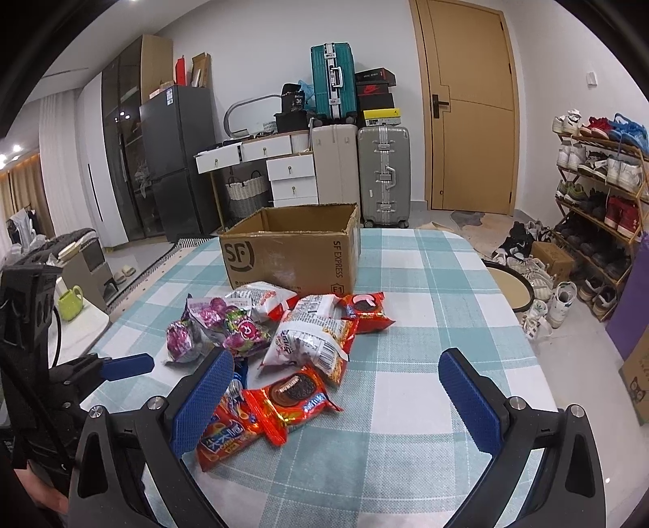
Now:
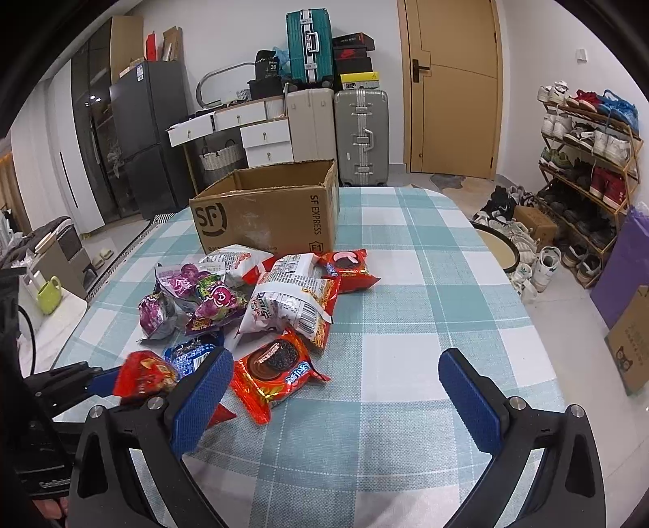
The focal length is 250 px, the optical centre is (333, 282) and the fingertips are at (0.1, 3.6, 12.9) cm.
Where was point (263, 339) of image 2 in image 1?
[285, 372]
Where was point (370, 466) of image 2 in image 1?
[373, 489]
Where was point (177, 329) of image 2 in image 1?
[202, 355]
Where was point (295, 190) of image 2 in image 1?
[319, 235]
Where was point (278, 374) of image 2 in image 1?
[296, 402]
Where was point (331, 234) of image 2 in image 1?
[351, 277]
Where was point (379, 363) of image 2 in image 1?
[389, 399]
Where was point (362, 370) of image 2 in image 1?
[373, 404]
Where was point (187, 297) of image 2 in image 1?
[216, 329]
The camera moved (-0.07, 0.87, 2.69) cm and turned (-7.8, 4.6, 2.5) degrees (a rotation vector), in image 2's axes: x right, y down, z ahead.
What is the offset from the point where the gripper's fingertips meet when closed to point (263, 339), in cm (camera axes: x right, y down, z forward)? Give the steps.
Same point in image 1: (285, 372)
Lens distortion: small
Corrected for the turn = (285, 372) rotated by (7.8, -4.6, -2.5) degrees = (269, 339)
Parallax in x = 269 - 263 = 6 px, too small to triangulate
Depth ≈ 26.7 cm
Right of the camera ≈ -7.8 cm
Down from the camera ≈ 6.4 cm
From the fingertips = (right, down, depth) - fingertips = (-7.8, 6.4, 26.7) - (0.1, 3.6, 12.9) = (-7.9, 2.8, 13.8) cm
Between the fingers? no
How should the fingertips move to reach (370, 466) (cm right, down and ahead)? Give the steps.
Same point in image 1: (373, 489)
Lens distortion: too large to triangulate
Depth ≈ 16.7 cm
Right of the camera ≈ 3.1 cm
Down from the camera ≈ 15.5 cm
From the fingertips = (right, down, depth) - fingertips = (3.1, 15.5, 16.7) - (0.1, 3.6, 12.9) = (3.0, 11.9, 3.8) cm
Between the fingers? no
